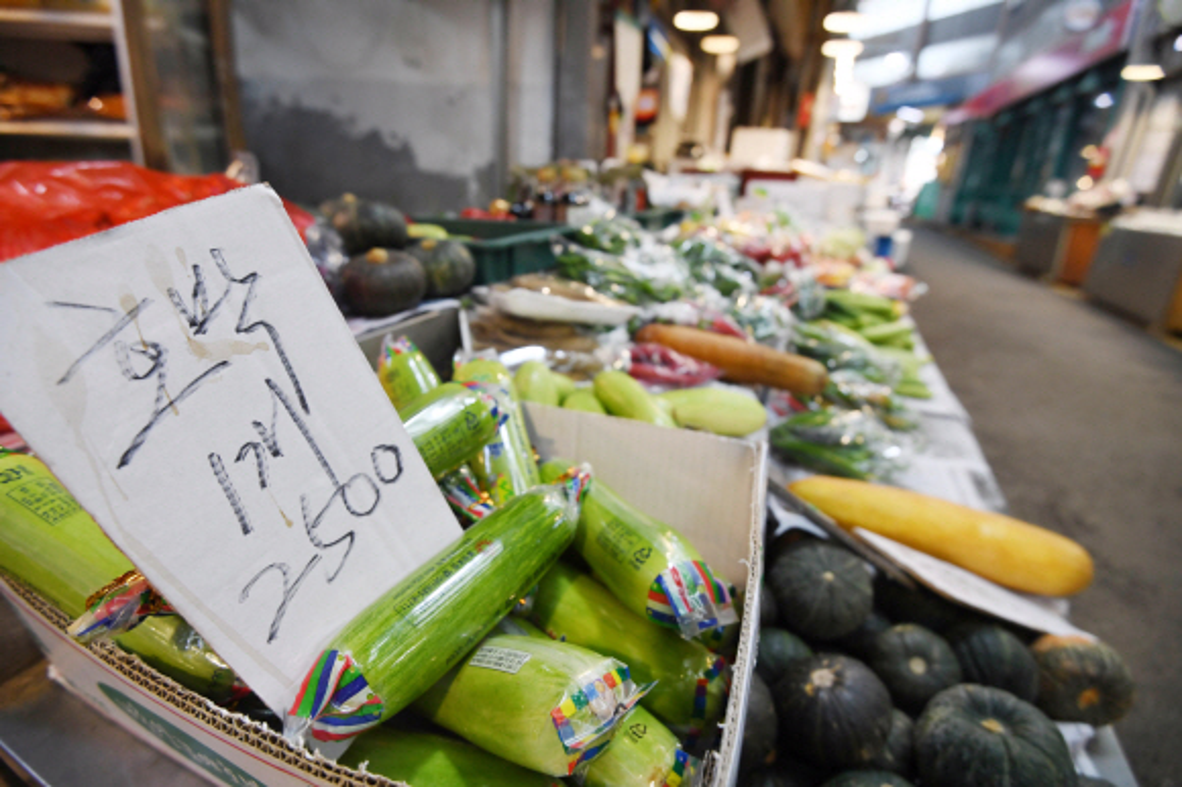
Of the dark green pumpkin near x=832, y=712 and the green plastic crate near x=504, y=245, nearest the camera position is the dark green pumpkin.
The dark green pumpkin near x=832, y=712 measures 12 cm across.
